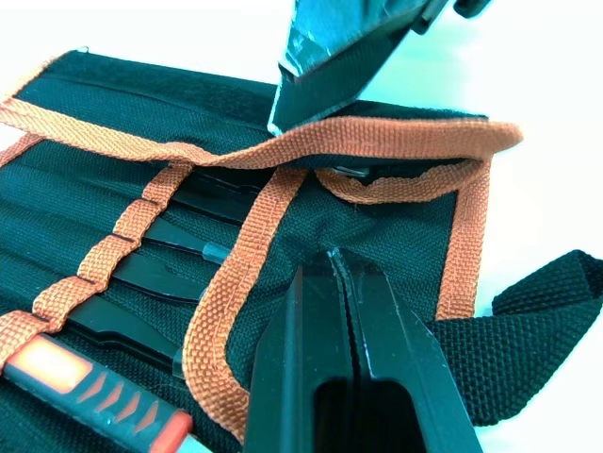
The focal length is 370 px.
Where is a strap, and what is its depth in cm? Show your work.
Position in the image: (538, 321)
Opposite edges: (510, 287), (554, 374)
Apparent span = √((554 - 510)² + (374 - 287)²) = 97 px
Actual span ≈ 2.2 cm
Depth = focal length · actual span / apparent span = 370 · 2.2 / 97 = 8.4 cm
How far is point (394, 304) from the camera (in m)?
0.071
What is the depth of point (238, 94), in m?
0.132
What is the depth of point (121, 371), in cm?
8.4
